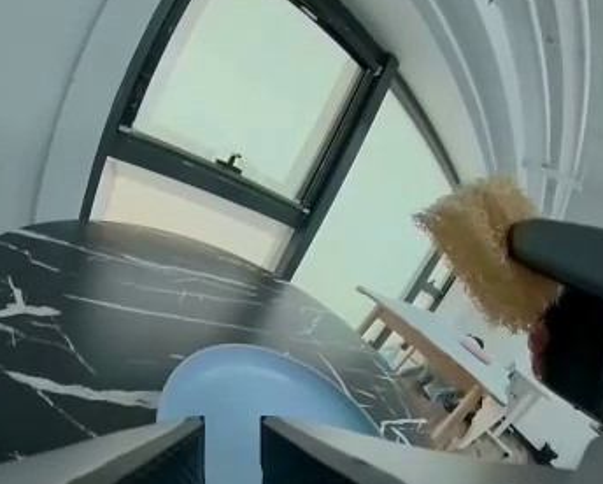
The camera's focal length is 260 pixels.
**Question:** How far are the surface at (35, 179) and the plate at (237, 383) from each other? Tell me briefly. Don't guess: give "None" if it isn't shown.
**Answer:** Somewhere around 55.1 centimeters.

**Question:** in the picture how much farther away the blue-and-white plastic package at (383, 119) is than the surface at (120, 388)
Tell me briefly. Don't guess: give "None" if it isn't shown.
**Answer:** None

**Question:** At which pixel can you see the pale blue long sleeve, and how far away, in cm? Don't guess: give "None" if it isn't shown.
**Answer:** None

